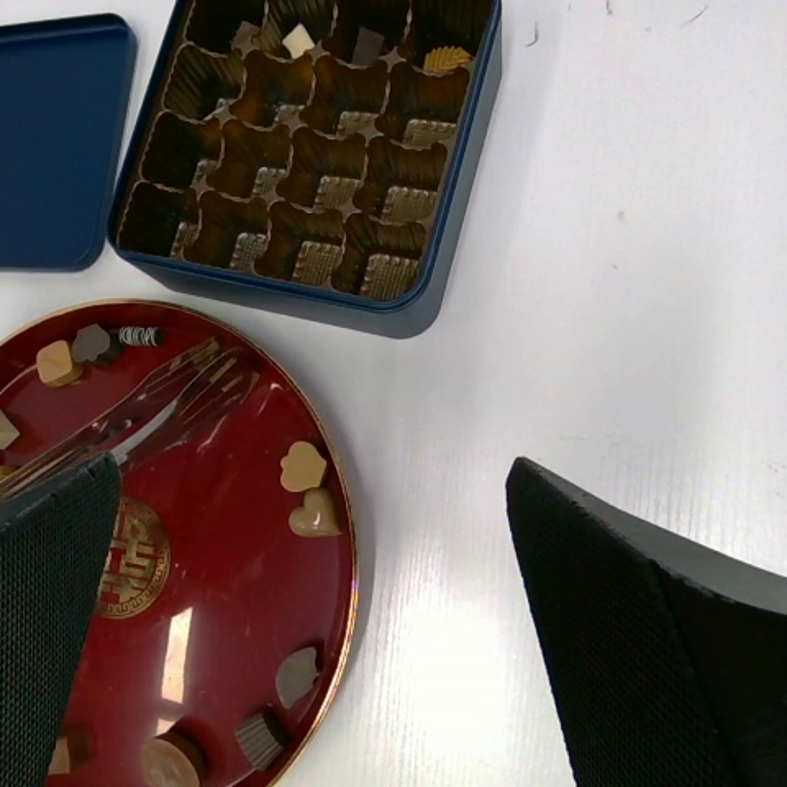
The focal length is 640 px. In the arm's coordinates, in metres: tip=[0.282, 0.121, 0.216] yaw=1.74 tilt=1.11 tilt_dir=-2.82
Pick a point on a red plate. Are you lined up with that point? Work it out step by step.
Red plate: at (186, 651)
Spot straight below the gripper: (426, 504)
Gap right in the picture ≈ -0.135 m
Gap up in the picture ≈ -0.081 m
Picture right, in the arm's axes = (cos(yaw), sin(yaw)) = (cos(1.74), sin(1.74)) = (-0.168, 0.986)
Picture up, in the arm's axes = (-sin(yaw), cos(yaw)) = (-0.986, -0.168)
Move = gap right × picture right + gap up × picture up = -0.135 × (-0.168, 0.986) + (-0.081) × (-0.986, -0.168) = (0.103, -0.120) m
Target = tip + move = (0.282, 0.121) + (0.103, -0.120) = (0.385, 0.001) m
Length of the move = √(0.103² + (-0.120)²) = 0.158 m
Lined up (within 0.02 m)? 0.158 ≥ 0.02, so no
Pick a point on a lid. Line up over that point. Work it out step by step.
Lid: at (12, 135)
Spot straight below the gripper: (426, 504)
Gap right in the picture ≈ -0.293 m
Gap up in the picture ≈ 0.264 m
Picture right, in the arm's axes = (cos(yaw), sin(yaw)) = (cos(1.74), sin(1.74)) = (-0.168, 0.986)
Picture up, in the arm's axes = (-sin(yaw), cos(yaw)) = (-0.986, -0.168)
Move = gap right × picture right + gap up × picture up = -0.293 × (-0.168, 0.986) + 0.264 × (-0.986, -0.168) = (-0.211, -0.333) m
Target = tip + move = (0.282, 0.121) + (-0.211, -0.333) = (0.071, -0.212) m
Length of the move = √((-0.211)² + (-0.333)²) = 0.394 m
Lined up to begin with (within 0.02 m)? 0.394 ≥ 0.02, so no
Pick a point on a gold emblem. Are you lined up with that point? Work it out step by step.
Gold emblem: at (140, 550)
Spot straight below the gripper: (426, 504)
Gap right in the picture ≈ -0.167 m
Gap up in the picture ≈ -0.026 m
Picture right, in the arm's axes = (cos(yaw), sin(yaw)) = (cos(1.74), sin(1.74)) = (-0.168, 0.986)
Picture up, in the arm's axes = (-sin(yaw), cos(yaw)) = (-0.986, -0.168)
Move = gap right × picture right + gap up × picture up = -0.167 × (-0.168, 0.986) + (-0.026) × (-0.986, -0.168) = (0.054, -0.160) m
Target = tip + move = (0.282, 0.121) + (0.054, -0.160) = (0.336, -0.039) m
Length of the move = √(0.054² + (-0.160)²) = 0.169 m
Lined up (within 0.02 m)? 0.169 ≥ 0.02, so no
